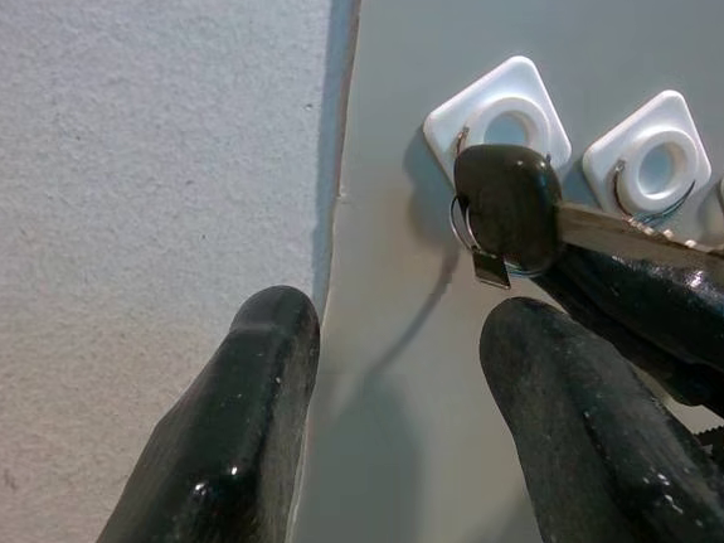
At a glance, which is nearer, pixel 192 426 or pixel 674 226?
pixel 192 426

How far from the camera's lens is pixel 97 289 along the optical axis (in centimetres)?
16.5

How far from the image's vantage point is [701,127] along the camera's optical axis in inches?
7.51

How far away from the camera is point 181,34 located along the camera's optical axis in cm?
15.1

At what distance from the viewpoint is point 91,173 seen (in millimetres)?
155

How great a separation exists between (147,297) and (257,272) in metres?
0.037

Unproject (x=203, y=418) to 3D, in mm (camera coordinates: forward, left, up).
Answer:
(63, 20, -18)

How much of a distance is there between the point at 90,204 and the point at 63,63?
1.60 inches

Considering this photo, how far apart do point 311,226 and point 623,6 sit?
12.9 centimetres

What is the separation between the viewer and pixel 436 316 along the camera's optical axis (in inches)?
7.43

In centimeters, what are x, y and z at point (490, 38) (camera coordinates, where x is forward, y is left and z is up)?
(16.5, -4.2, 7.5)

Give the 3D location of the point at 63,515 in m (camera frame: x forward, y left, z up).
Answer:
(0.185, 0.108, -0.089)

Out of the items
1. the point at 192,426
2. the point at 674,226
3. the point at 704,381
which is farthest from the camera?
the point at 674,226

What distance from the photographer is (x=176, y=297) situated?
17.1 cm

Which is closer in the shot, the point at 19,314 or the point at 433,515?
the point at 19,314

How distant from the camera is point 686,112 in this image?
0.599ft

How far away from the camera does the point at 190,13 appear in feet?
0.492

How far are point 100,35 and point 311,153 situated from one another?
6.9cm

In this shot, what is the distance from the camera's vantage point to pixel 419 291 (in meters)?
0.185

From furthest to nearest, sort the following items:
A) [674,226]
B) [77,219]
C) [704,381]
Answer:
[674,226], [77,219], [704,381]

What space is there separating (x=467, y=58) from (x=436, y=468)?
0.506 ft

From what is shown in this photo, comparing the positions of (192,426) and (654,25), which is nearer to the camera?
(192,426)
